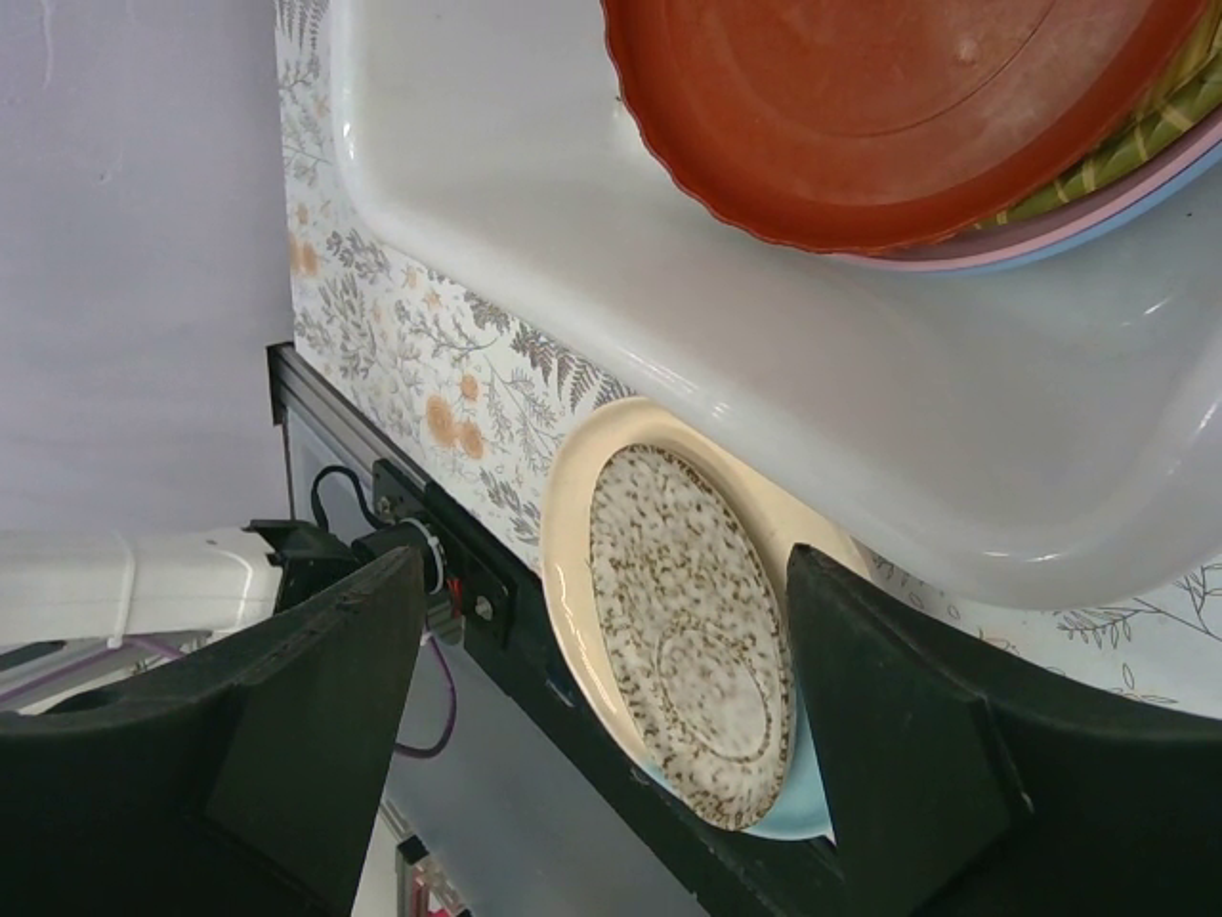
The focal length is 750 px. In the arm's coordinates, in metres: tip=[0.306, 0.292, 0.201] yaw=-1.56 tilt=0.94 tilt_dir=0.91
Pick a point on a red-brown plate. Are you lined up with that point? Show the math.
Red-brown plate: at (833, 125)
Spot straight below the gripper: (772, 491)
Offset right in the picture ≈ -0.043 m (measured in the arm's xy plane; from this camera angle, the point appears right of the landing spot)
Offset up in the picture ≈ 0.089 m
Picture right, in the arm's axes = (cos(yaw), sin(yaw)) = (cos(-1.56), sin(-1.56)) = (0.011, -1.000)
Picture up, in the arm's axes = (-sin(yaw), cos(yaw)) = (1.000, 0.011)
Move = offset right * picture right + offset up * picture up = -0.043 * (0.011, -1.000) + 0.089 * (1.000, 0.011) = (0.089, 0.044) m
Target = tip + move = (0.306, 0.292) + (0.089, 0.044) = (0.395, 0.336) m
Length of the move = sqrt(0.089^2 + 0.044^2) = 0.099 m
Lined up (within 0.02 m)? 0.099 >= 0.02, so no
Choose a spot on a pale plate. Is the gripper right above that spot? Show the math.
Pale plate: at (774, 516)
Spot straight below the gripper: (772, 491)
Offset right in the picture ≈ -0.055 m
Offset up in the picture ≈ -0.049 m
Picture right, in the arm's axes = (cos(yaw), sin(yaw)) = (cos(-1.56), sin(-1.56)) = (0.011, -1.000)
Picture up, in the arm's axes = (-sin(yaw), cos(yaw)) = (1.000, 0.011)
Move = offset right * picture right + offset up * picture up = -0.055 * (0.011, -1.000) + (-0.049) * (1.000, 0.011) = (-0.050, 0.054) m
Target = tip + move = (0.306, 0.292) + (-0.050, 0.054) = (0.256, 0.346) m
Length of the move = sqrt((-0.050)^2 + 0.054^2) = 0.074 m
Lined up (within 0.02 m)? 0.074 >= 0.02, so no
